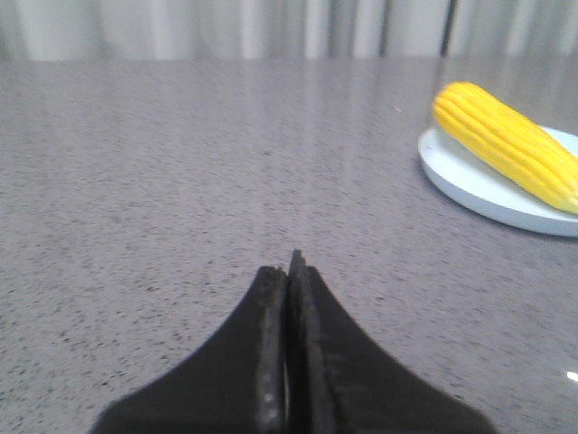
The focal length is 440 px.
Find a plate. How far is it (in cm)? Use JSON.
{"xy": [452, 167], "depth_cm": 40.5}
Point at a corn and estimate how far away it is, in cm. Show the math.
Pixel: (489, 127)
Endpoints: (497, 169), (530, 120)
Span in the image = √((530 - 497)² + (169 - 120)²) = 59 px
True span ≈ 4.7 cm
Depth = focal length × true span / span in the image = 440 × 4.7 / 59 = 35.1 cm
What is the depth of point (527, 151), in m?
0.35
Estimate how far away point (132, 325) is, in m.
0.24
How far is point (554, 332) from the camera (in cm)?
24.6
